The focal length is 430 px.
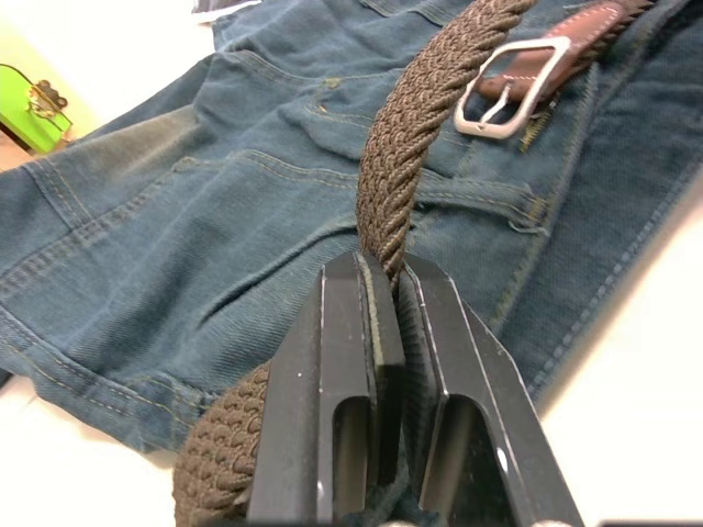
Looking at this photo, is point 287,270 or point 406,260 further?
point 287,270

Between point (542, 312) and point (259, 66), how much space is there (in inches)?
11.58

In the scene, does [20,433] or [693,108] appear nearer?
[693,108]

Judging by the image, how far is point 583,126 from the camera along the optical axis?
15.9 cm

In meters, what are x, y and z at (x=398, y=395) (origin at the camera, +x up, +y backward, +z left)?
(-0.019, -0.063, -0.007)

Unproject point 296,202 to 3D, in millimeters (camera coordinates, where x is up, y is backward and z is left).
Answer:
(30, -217, 26)

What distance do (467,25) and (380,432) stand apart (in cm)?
8.8

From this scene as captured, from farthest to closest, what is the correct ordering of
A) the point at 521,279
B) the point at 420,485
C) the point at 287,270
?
1. the point at 287,270
2. the point at 521,279
3. the point at 420,485

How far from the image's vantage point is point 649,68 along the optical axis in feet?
0.542

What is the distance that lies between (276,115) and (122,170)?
0.340 feet

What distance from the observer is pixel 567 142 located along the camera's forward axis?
6.24 inches

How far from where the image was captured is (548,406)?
0.382ft

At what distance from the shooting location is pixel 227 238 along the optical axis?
22.1 cm

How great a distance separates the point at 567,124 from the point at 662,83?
1.43 inches

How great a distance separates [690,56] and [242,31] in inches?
14.45

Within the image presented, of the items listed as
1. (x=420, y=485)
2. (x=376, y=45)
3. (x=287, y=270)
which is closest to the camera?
(x=420, y=485)

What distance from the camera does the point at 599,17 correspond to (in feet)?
0.567

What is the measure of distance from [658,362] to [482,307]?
47 millimetres

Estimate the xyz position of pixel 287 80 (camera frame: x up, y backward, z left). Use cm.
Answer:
(13.2, -31.6, 4.4)

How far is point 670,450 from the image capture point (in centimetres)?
10.0

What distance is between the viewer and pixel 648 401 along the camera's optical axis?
0.352 ft

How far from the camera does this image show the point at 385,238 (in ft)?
0.277

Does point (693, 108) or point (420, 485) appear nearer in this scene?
point (420, 485)
